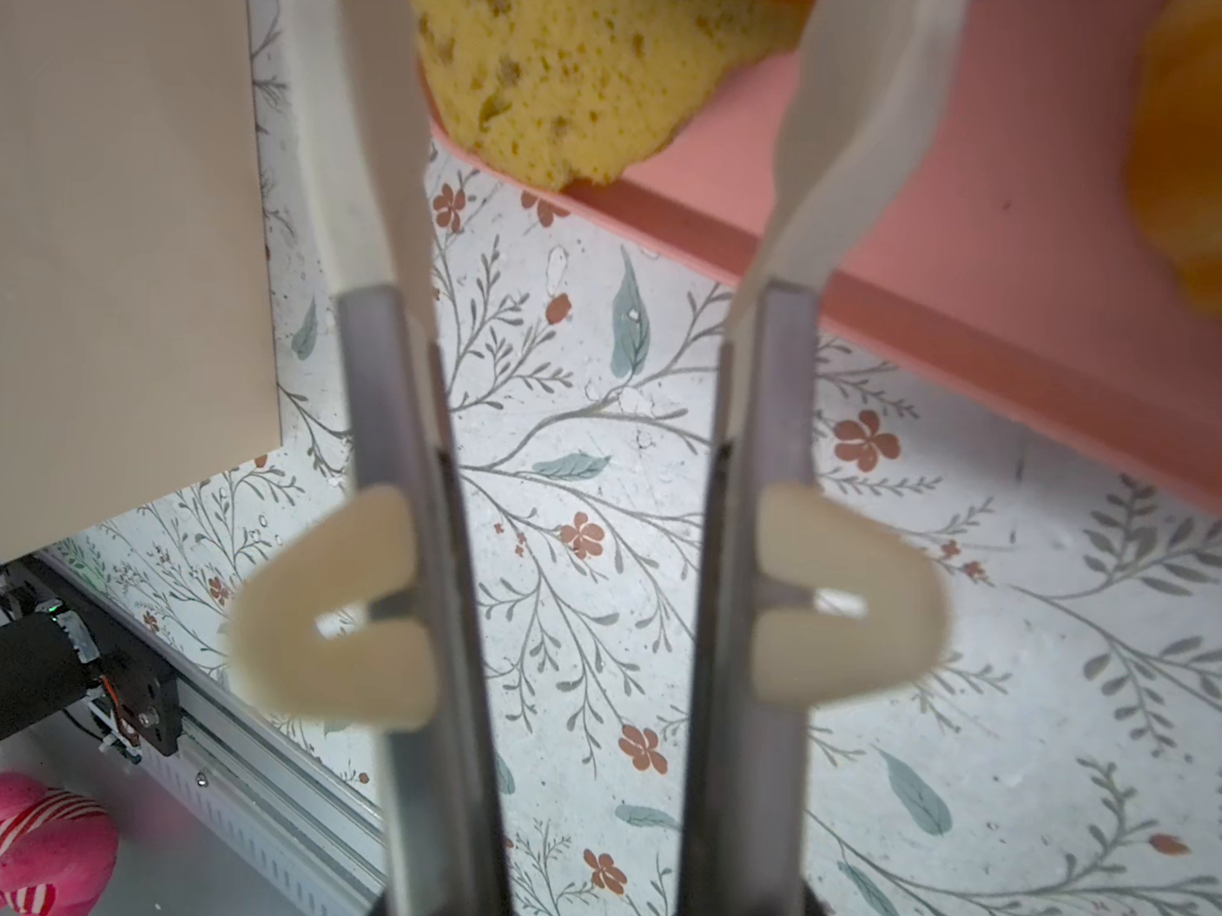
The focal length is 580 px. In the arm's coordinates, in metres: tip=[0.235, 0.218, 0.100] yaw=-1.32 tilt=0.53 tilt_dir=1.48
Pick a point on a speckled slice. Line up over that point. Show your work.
Speckled slice: at (584, 65)
Spot straight below the gripper: (739, 587)
Offset right in the picture ≈ -0.031 m
Offset up in the picture ≈ 0.117 m
Picture right, in the arm's axes = (cos(yaw), sin(yaw)) = (cos(-1.32), sin(-1.32)) = (0.248, -0.969)
Picture up, in the arm's axes = (-sin(yaw), cos(yaw)) = (0.969, 0.248)
Move = offset right × picture right + offset up × picture up = -0.031 × (0.248, -0.969) + 0.117 × (0.969, 0.248) = (0.106, 0.059) m
Target = tip + move = (0.235, 0.218) + (0.106, 0.059) = (0.341, 0.277) m
Distance to move = √(0.106² + 0.059²) = 0.121 m
Already lined up (within 0.02 m)? 0.121 ≥ 0.02, so no
